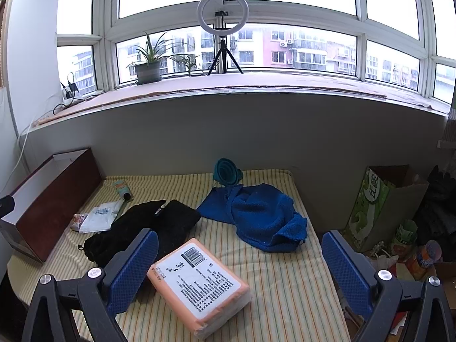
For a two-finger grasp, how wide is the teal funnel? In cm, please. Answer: 6.8 cm
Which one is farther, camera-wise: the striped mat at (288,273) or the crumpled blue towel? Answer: the crumpled blue towel
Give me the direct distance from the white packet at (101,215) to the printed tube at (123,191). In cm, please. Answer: 8.7 cm
